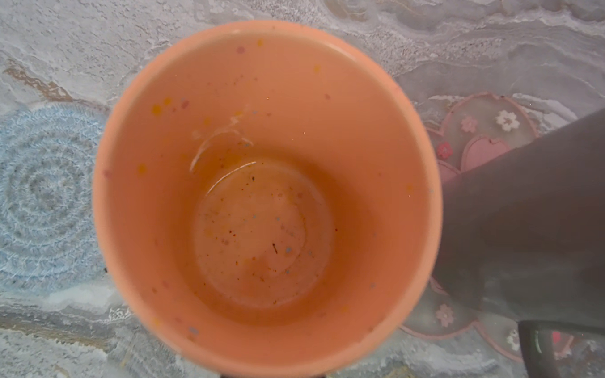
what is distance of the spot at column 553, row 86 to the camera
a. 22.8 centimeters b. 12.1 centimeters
a
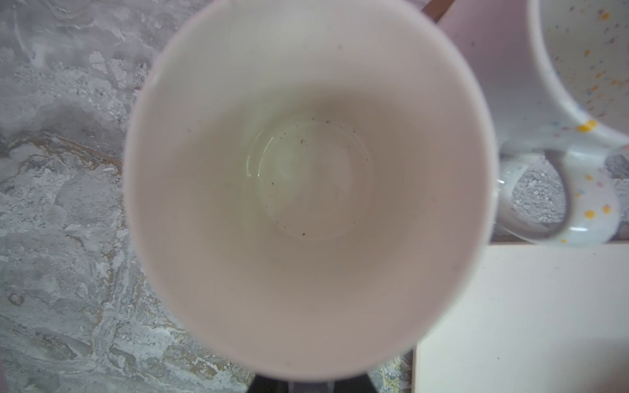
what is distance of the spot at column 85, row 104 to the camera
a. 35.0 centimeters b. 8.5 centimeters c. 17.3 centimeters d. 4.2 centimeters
c
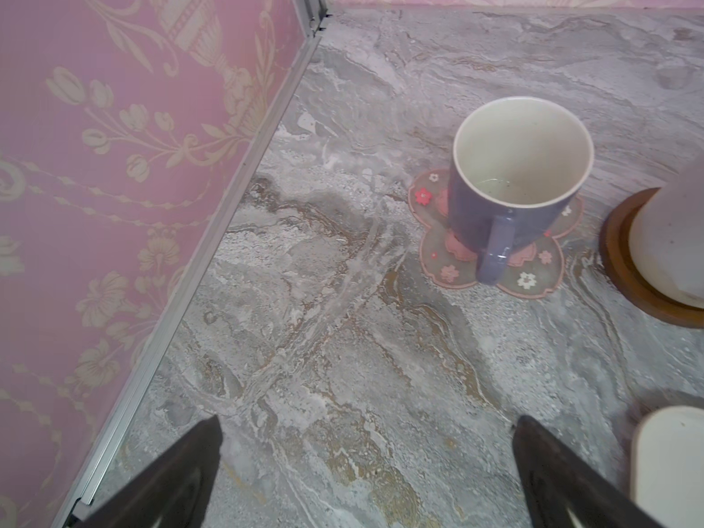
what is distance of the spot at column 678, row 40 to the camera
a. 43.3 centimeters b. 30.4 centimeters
b
